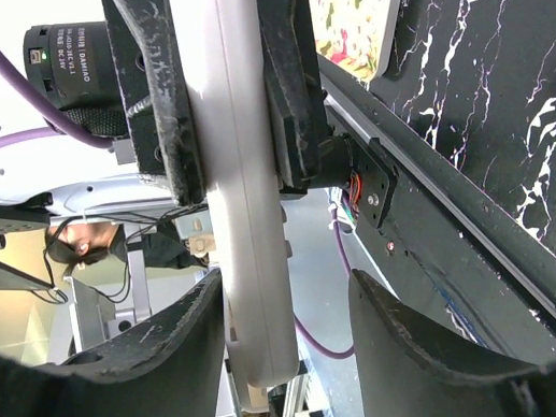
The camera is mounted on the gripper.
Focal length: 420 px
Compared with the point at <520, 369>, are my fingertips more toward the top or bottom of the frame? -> top
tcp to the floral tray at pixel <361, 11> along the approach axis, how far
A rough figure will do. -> roughly 16 in
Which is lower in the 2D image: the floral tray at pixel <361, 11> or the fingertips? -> the fingertips
